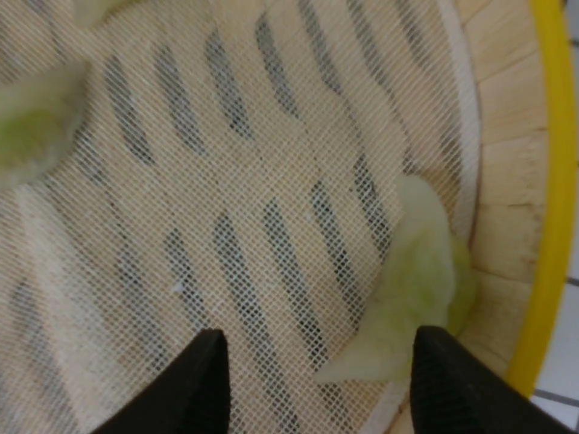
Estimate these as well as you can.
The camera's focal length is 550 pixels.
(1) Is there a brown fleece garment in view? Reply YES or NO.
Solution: NO
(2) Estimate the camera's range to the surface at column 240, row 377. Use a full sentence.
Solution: The surface at column 240, row 377 sits 151 millimetres from the camera.
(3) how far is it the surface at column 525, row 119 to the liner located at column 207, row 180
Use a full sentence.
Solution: The distance separating the surface at column 525, row 119 and the liner located at column 207, row 180 is roughly 83 millimetres.
